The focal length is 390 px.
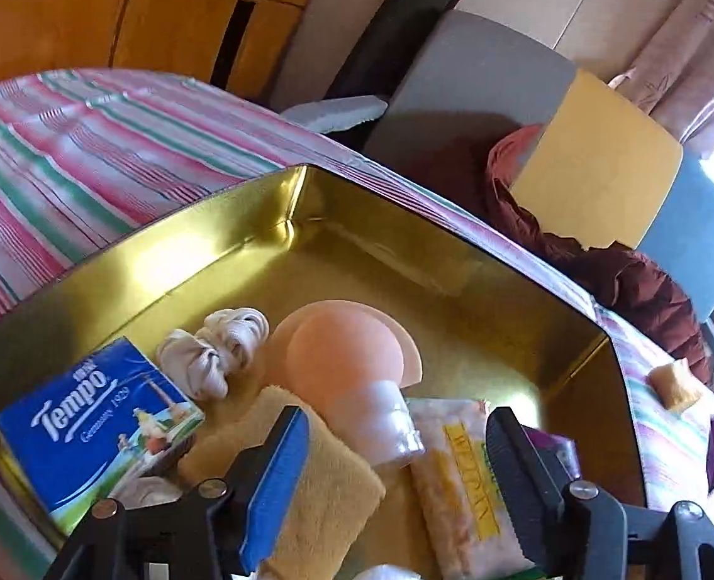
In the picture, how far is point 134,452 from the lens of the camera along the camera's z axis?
110 mm

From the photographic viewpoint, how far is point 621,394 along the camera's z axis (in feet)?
0.65

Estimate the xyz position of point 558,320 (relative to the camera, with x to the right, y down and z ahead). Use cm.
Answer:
(15.4, 2.3, 26.6)

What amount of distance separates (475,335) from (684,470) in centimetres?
26.6

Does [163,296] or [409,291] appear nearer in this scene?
[163,296]

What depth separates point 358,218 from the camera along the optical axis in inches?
11.75

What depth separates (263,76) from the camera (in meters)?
1.14

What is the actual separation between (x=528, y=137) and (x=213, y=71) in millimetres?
872

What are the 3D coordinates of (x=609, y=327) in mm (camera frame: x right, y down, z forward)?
(310, 43, 401)

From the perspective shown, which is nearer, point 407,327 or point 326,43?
point 407,327

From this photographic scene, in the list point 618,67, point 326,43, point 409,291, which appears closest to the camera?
point 409,291

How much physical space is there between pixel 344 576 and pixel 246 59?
4.040ft

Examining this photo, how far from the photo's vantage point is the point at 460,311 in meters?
0.29

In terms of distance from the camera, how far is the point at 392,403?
0.16 metres

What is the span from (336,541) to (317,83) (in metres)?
1.39

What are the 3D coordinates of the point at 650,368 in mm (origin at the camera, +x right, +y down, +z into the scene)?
(350, 92, 360)

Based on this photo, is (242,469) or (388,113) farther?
(388,113)

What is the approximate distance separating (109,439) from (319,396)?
3.49 inches

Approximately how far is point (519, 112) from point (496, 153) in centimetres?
22.9

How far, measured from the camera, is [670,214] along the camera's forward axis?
776 millimetres

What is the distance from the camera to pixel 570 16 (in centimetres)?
84.1

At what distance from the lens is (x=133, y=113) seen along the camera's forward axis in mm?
378

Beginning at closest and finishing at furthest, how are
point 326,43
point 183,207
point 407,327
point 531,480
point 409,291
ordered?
point 531,480 → point 183,207 → point 407,327 → point 409,291 → point 326,43
